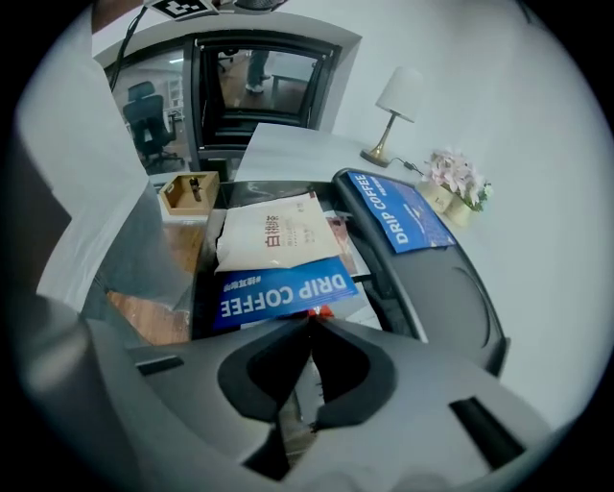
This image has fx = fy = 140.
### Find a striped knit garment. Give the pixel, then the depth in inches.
I can't see the striped knit garment here.

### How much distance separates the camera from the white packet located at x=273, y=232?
It's about 5in away.

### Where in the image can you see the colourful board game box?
I can't find the colourful board game box in this picture.

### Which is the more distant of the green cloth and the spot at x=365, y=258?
No green cloth in view, so I can't say.

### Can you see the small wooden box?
yes

